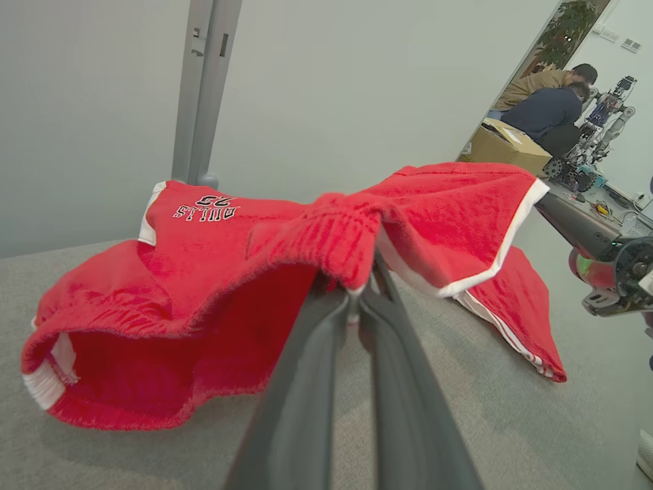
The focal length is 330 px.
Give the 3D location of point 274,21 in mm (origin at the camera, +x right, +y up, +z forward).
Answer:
(-82, 354, 518)

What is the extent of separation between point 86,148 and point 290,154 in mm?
372

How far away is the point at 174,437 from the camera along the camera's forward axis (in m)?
0.198

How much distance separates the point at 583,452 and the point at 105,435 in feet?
1.339

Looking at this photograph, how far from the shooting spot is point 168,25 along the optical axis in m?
0.426

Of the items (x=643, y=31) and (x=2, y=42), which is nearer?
(x=2, y=42)

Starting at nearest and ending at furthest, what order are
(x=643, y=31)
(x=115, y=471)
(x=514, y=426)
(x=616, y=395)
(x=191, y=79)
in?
1. (x=115, y=471)
2. (x=514, y=426)
3. (x=616, y=395)
4. (x=191, y=79)
5. (x=643, y=31)

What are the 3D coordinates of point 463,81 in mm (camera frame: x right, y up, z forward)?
(363, 434, 851)

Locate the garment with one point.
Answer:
(193, 271)

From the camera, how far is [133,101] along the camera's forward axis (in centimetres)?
46.3

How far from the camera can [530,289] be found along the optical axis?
43.1 cm

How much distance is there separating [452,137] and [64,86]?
37.31 inches

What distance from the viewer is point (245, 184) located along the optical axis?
0.725 meters

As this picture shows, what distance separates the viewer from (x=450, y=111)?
920 millimetres

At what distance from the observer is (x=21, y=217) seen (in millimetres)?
468

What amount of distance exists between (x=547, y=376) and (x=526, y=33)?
36.30 inches

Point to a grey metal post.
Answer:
(206, 90)

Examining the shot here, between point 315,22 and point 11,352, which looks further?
point 315,22

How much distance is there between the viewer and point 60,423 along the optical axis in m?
0.183
